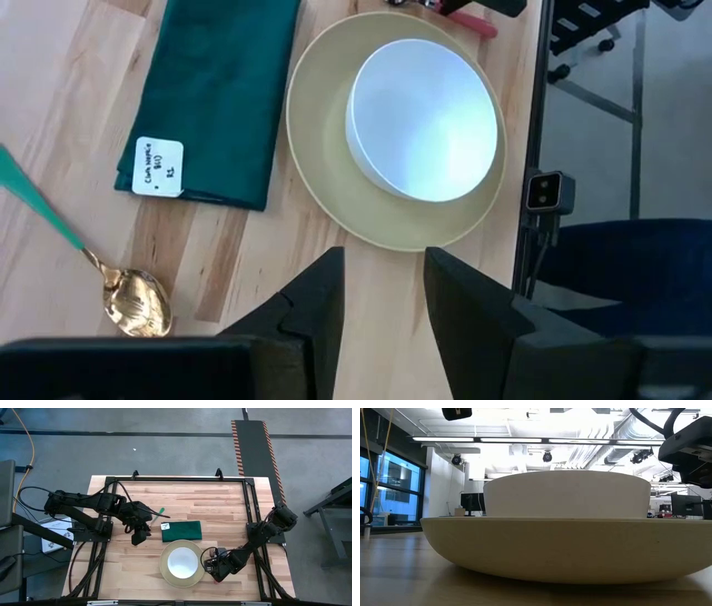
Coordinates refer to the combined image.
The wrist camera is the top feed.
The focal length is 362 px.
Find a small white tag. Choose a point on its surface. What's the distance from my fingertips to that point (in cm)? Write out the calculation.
Where the fingertips would meet: pixel (391, 266), depth ≈ 11.0 cm
Small white tag: pixel (154, 166), depth ≈ 29.7 cm
Forward = object depth − fingertip depth = 29.7 − 11.0 = 18.7 cm
Right of the fingertips ≈ -17.9 cm
Down from the fingertips ≈ -4.9 cm
Distance = √(forward² + right² + down²) = √(18.7² + (-17.9)² + (-4.9)²) = 26.3 cm
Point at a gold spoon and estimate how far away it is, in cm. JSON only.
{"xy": [133, 300], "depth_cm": 27.9}
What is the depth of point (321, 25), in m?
0.386
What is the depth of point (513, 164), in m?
0.459
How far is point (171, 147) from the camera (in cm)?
30.6
